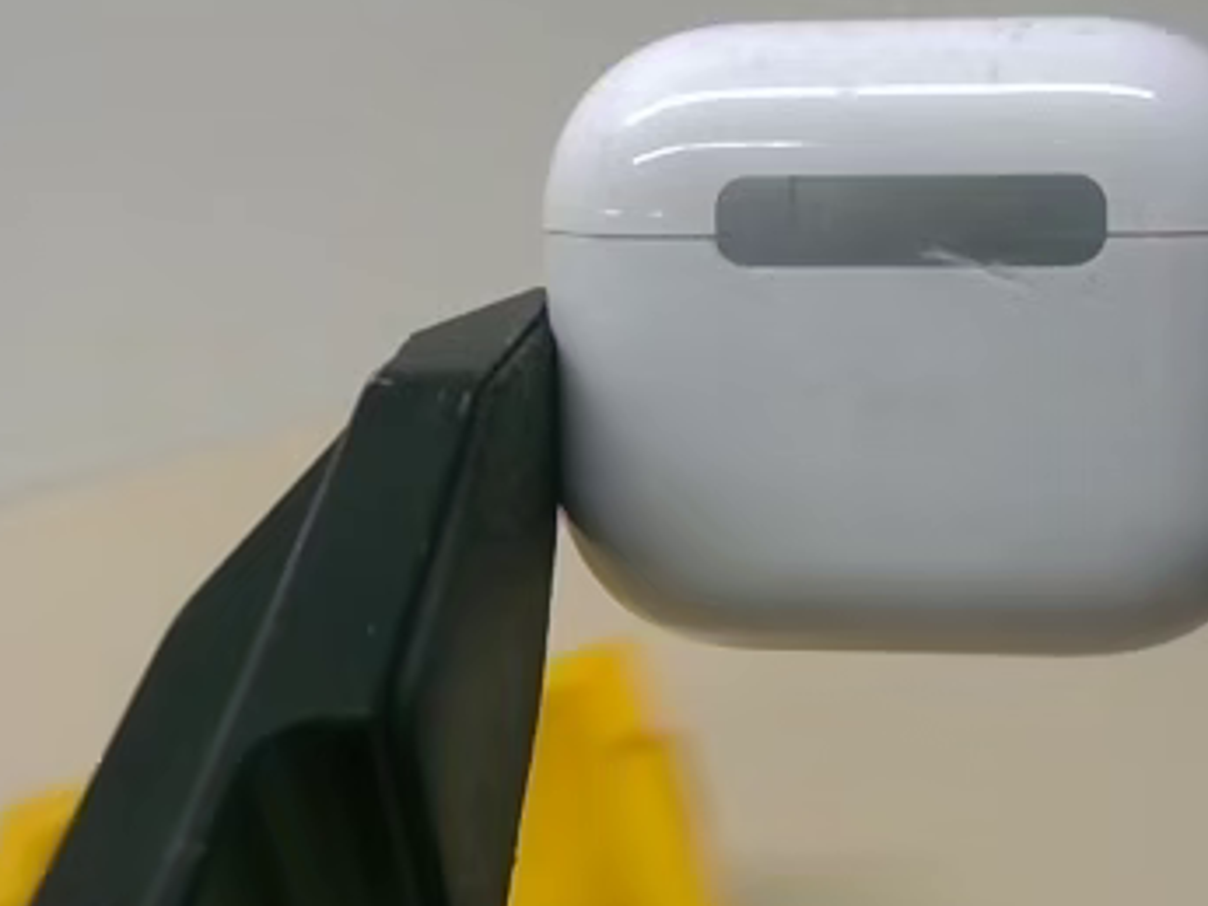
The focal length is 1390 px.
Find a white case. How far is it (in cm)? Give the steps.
Location: (926, 295)
Edges: (919, 22), (919, 645)
Size in pixels = 645 - 22 = 623 px
True size ≈ 4.1 cm
Depth = focal length * true size / size in pixels = 1390 * 4.1 / 623 = 9.1 cm
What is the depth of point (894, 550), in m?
0.089
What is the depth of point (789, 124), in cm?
8.8
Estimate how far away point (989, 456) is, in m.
0.087
